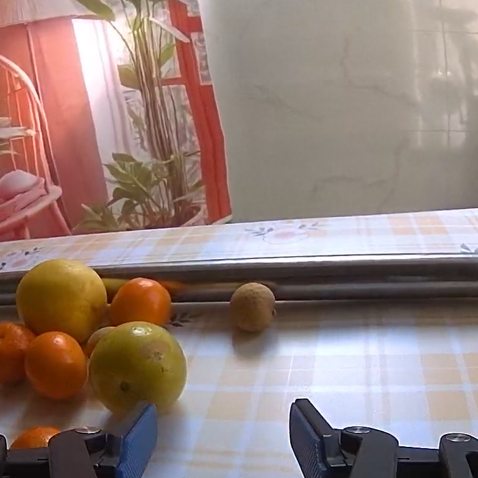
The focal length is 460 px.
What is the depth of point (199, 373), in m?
0.241
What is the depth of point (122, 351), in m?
0.198
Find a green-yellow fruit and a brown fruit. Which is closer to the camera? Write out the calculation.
Green-yellow fruit: at (136, 367), depth ≈ 19.5 cm
Brown fruit: at (252, 306), depth ≈ 25.4 cm
Compare the depths: 19.5 < 25.4
Closer to the camera: green-yellow fruit
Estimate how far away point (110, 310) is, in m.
0.270
